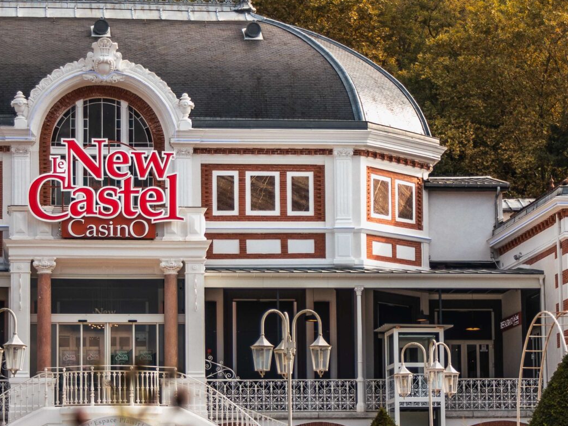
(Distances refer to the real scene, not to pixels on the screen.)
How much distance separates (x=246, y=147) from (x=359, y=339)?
19.4 feet

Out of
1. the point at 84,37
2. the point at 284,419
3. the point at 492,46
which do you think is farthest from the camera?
the point at 492,46

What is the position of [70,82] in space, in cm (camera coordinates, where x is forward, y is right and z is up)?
(3734, -508, 310)

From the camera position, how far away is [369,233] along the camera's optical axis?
126 feet

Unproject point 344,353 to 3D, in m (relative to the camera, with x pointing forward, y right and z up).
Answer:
(37.75, 1.47, -3.42)

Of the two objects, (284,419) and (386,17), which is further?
(386,17)

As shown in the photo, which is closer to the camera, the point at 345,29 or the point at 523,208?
the point at 523,208

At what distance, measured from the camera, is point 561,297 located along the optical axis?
3518cm

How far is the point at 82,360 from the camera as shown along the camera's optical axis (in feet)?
113

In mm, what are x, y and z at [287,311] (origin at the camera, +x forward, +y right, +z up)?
(38297, 82, -2429)

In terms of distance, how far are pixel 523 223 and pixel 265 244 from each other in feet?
20.8

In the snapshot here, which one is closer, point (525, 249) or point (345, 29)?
point (525, 249)

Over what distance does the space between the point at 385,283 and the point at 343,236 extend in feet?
7.39

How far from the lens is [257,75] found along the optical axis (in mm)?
39313

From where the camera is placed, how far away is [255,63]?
3967 cm

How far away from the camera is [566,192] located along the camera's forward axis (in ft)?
115

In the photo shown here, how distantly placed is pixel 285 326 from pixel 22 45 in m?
15.2

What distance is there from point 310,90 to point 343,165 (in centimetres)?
217

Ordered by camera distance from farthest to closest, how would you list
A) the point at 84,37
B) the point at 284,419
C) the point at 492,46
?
the point at 492,46, the point at 84,37, the point at 284,419

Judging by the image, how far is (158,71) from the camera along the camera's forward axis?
128 ft

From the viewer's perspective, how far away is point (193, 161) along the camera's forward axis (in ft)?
125

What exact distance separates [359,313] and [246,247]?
382cm

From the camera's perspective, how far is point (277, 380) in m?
35.1
